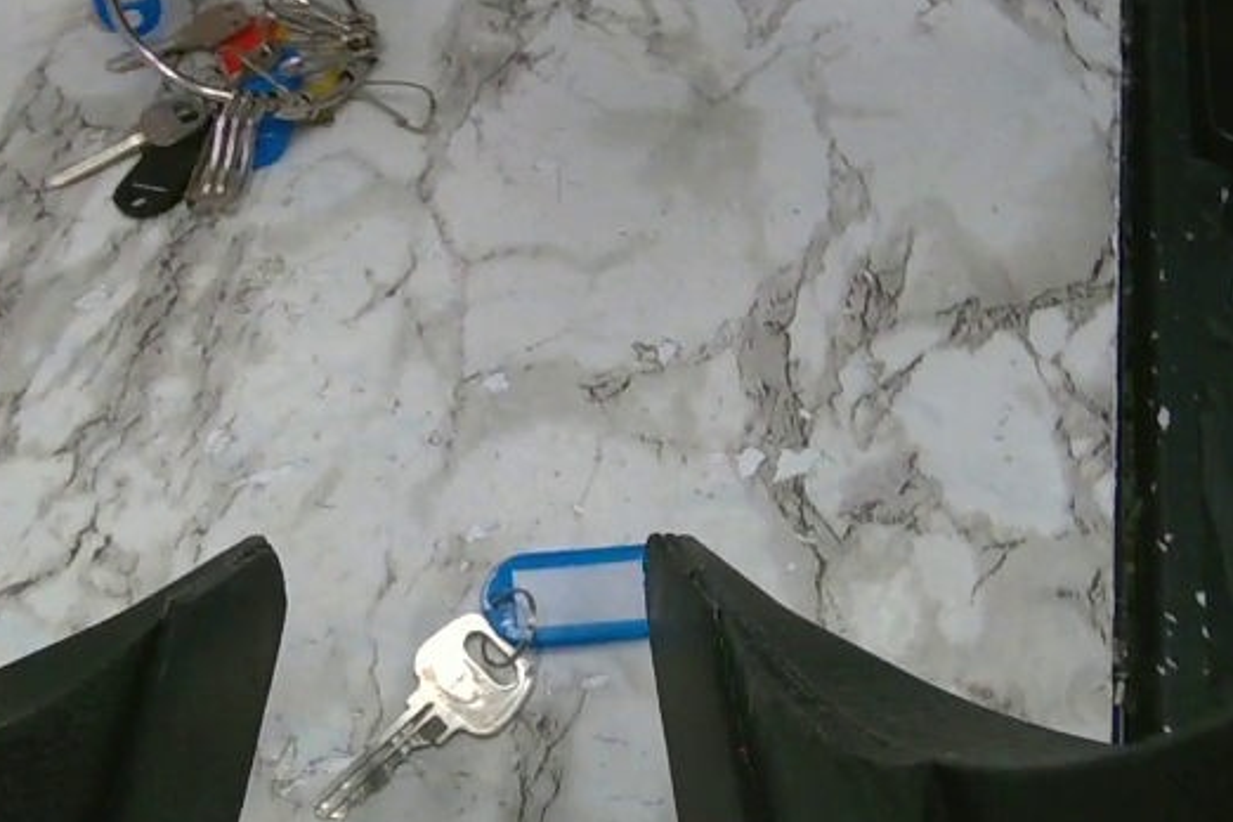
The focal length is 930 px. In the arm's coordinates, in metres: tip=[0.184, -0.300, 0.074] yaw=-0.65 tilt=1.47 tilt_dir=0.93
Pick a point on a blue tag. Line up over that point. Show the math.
Blue tag: at (575, 594)
Where the gripper would land: (495, 688)
Error right in the image ≈ 0.018 m
Error up in the image ≈ 0.021 m
Image right, in the arm's axes = (cos(yaw), sin(yaw)) = (cos(-0.65), sin(-0.65)) = (0.796, -0.605)
Image up, in the arm's axes = (-sin(yaw), cos(yaw)) = (0.605, 0.796)
Move = error right × image right + error up × image up = 0.018 × (0.796, -0.605) + 0.021 × (0.605, 0.796) = (0.027, 0.006) m
New position = tip + move = (0.184, -0.300) + (0.027, 0.006) = (0.211, -0.294) m
Distance to move = √(0.027² + 0.006²) = 0.028 m
Lined up before the move (within 0.02 m)? 0.028 ≥ 0.02, so no
